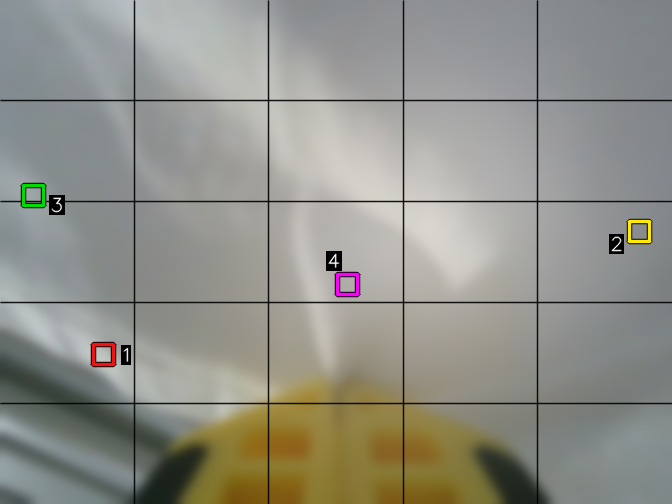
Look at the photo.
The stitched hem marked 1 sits 11.2 centimetres from the camera.
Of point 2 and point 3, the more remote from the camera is point 3.
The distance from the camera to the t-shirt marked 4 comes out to 9.0 centimetres.
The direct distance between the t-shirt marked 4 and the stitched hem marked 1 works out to 7.2 centimetres.
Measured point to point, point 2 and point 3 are 12.9 centimetres apart.
